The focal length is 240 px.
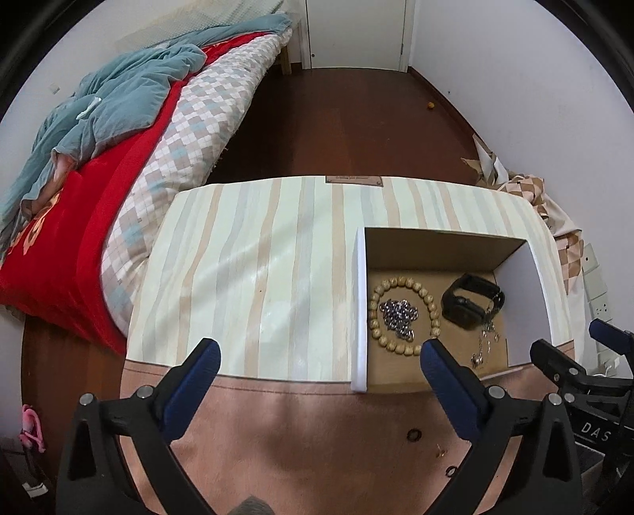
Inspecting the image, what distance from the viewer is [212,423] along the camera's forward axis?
179mm

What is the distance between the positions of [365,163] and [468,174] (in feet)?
1.708

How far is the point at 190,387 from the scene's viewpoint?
0.075m

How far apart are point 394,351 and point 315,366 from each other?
73mm

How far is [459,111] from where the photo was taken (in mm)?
1080

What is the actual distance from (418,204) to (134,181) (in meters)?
0.424

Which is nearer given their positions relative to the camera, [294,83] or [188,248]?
[188,248]

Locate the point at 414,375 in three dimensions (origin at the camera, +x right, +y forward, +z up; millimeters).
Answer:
(87, 196, -97)

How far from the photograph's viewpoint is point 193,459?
0.159 m

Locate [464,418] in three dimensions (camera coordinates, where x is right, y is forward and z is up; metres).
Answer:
(0.051, 0.062, -0.052)

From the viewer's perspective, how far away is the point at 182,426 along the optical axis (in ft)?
0.207

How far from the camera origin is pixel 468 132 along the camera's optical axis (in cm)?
104.3

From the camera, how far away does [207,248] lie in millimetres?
262

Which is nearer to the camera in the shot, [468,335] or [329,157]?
[468,335]

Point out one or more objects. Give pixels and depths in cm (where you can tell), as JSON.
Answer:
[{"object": "bed", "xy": [119, 159]}, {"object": "thin silver necklace", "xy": [486, 345]}, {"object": "wooden bead bracelet", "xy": [434, 315]}, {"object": "table", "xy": [254, 277], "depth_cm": 24.3}, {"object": "black band watch", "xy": [472, 303]}, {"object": "open cardboard box", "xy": [359, 301], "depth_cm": 15.9}]

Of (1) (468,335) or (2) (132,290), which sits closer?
(1) (468,335)

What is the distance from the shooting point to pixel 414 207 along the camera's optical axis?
10.96 inches

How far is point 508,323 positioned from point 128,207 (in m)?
0.505
